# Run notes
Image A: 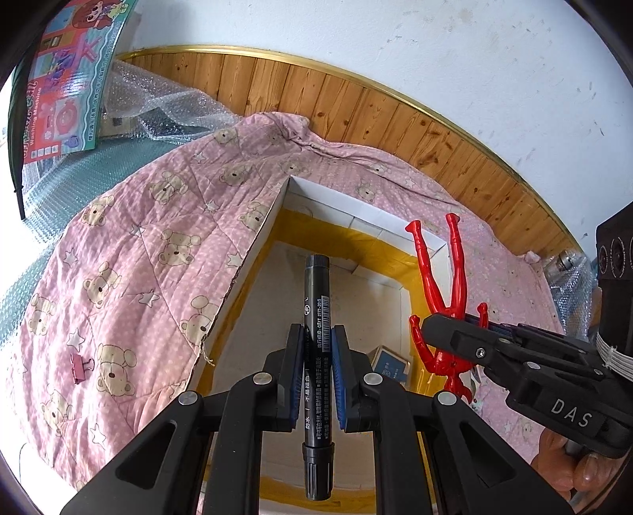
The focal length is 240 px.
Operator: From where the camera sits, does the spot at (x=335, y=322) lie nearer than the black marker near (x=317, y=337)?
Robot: no
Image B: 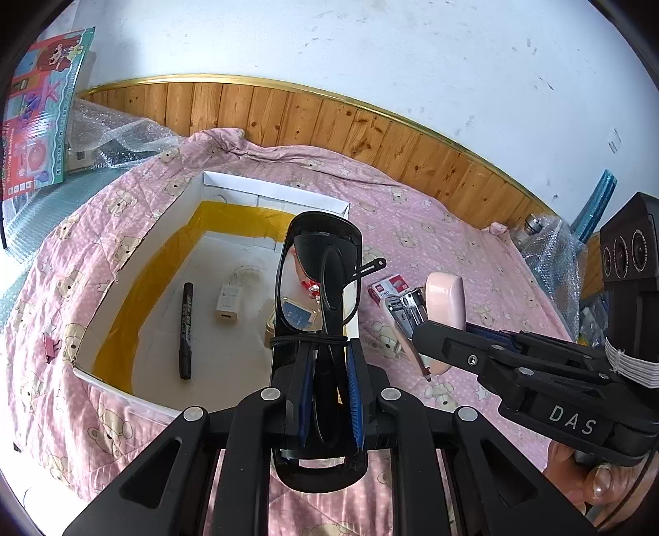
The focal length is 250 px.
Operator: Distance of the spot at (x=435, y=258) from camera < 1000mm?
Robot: yes
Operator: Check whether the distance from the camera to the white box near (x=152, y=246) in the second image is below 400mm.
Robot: yes
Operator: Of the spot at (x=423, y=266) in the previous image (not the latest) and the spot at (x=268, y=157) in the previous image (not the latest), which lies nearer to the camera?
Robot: Comparing the spot at (x=423, y=266) in the previous image (not the latest) and the spot at (x=268, y=157) in the previous image (not the latest), the smaller distance from the camera belongs to the spot at (x=423, y=266) in the previous image (not the latest).
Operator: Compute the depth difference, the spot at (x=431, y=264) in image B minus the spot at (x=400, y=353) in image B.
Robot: The spot at (x=431, y=264) in image B is farther from the camera than the spot at (x=400, y=353) in image B by 175mm.
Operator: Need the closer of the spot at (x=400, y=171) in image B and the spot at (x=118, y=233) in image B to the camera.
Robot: When the spot at (x=400, y=171) in image B and the spot at (x=118, y=233) in image B are compared by distance to the camera, the closer is the spot at (x=118, y=233) in image B.
